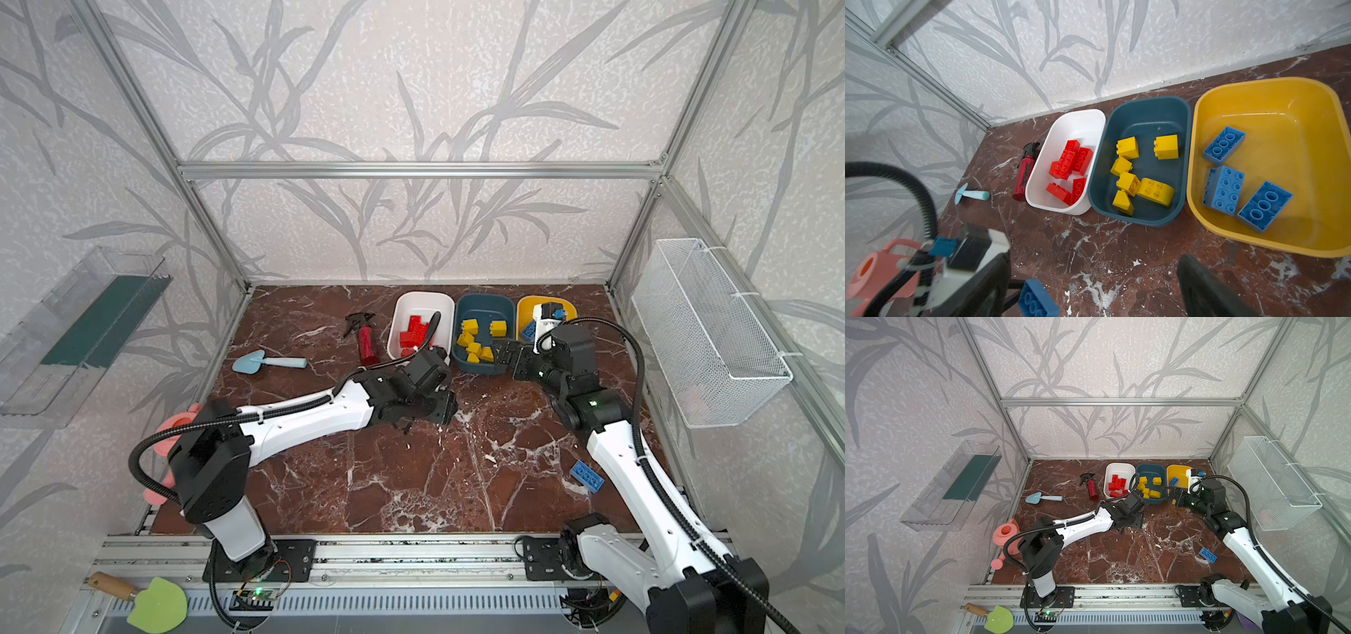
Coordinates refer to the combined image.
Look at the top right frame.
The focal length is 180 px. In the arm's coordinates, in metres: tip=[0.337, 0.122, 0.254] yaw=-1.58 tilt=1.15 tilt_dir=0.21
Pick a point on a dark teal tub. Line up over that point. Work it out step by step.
Dark teal tub: pixel (1132, 219)
Spot straight below the gripper: (1159, 285)
Offset right in the image ≈ -0.013 m
Offset up in the image ≈ 0.077 m
Image right, in the arm's axes = (cos(yaw), sin(yaw)) = (cos(-1.58), sin(-1.58)) = (-0.009, -1.000)
Image up, in the arm's axes = (-sin(yaw), cos(yaw)) = (1.000, -0.009)
Move = offset right × image right + offset up × image up = -0.013 × (-0.009, -1.000) + 0.077 × (1.000, -0.009) = (0.077, 0.012) m
Goal = tip + move = (0.337, 0.122) + (0.077, 0.012) = (0.414, 0.134) m
Length of the move = √(0.077² + 0.012²) = 0.078 m
Lined up to begin with (within 0.02 m)? 0.078 ≥ 0.02, so no
